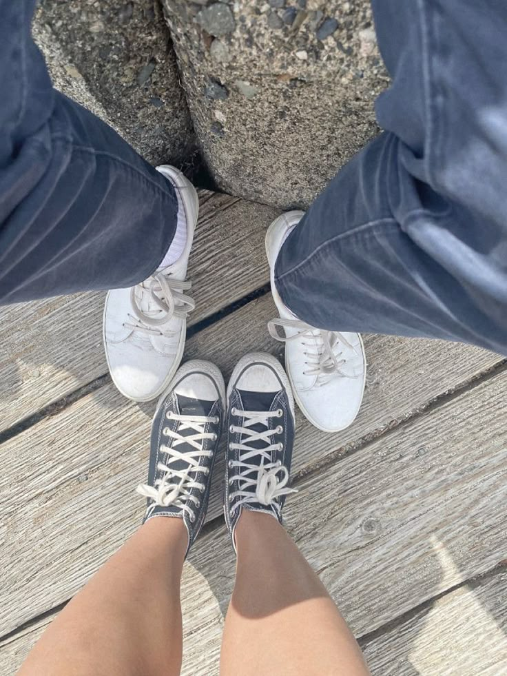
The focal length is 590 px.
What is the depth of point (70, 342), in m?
0.747
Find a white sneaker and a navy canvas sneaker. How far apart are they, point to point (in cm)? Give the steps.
White sneaker: pixel (151, 316), depth ≈ 72.6 cm
Navy canvas sneaker: pixel (258, 439), depth ≈ 74.2 cm
Offset across the image ≈ 20.2 cm
Depth offset = 74.2 - 72.6 = 1.6 cm
Total distance = sqrt(offset across the image^2 + depth offset^2) = sqrt(20.2^2 + 1.6^2) = 20.3 cm
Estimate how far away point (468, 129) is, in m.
0.375
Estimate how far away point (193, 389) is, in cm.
74.4
